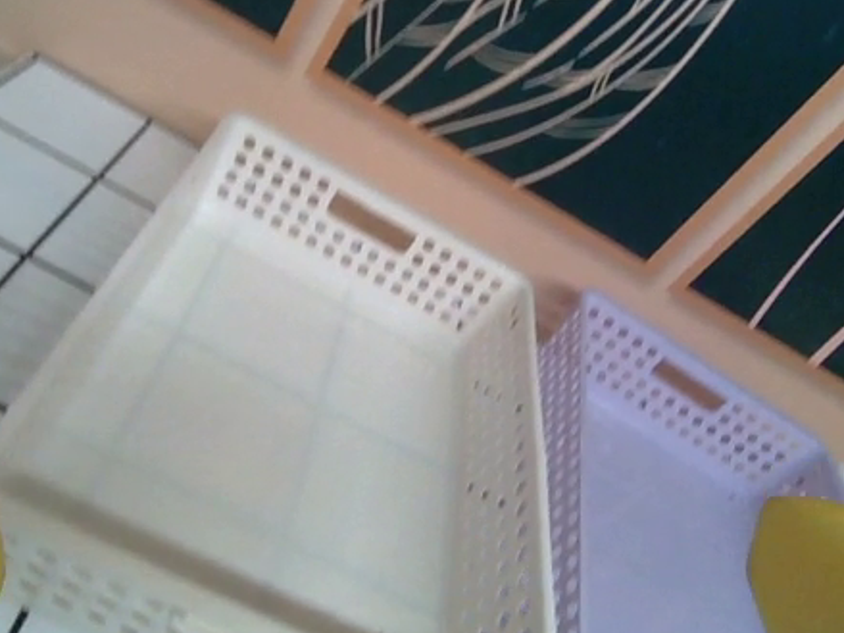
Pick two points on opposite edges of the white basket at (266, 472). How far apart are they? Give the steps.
Actual span ~ 26.1 cm
Edges: (74, 325), (551, 603)
Span in pixels = sqrt((551 - 74)**2 + (603 - 325)**2) = 552 px
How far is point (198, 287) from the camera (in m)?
0.50
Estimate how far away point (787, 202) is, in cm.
58.4
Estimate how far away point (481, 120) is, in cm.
58.0
